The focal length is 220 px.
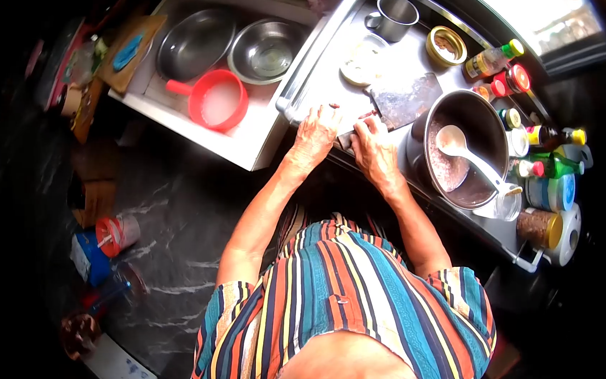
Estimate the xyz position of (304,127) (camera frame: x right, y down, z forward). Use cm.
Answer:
(0.2, -10.7, 37.4)

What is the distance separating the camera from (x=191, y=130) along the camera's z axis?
59.0cm

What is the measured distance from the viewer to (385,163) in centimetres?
35.2

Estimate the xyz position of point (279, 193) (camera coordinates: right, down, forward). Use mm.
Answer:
(-39, 7, 359)

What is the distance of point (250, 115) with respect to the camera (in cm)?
70.8

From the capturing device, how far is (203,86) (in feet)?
2.094

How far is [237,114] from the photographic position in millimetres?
641

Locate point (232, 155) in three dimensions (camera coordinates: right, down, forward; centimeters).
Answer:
(-18.8, -9.1, 56.1)

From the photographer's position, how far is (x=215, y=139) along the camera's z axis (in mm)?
616

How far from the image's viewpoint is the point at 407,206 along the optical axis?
353 millimetres

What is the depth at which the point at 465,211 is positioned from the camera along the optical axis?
439 millimetres

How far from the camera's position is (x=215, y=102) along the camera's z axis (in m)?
0.687
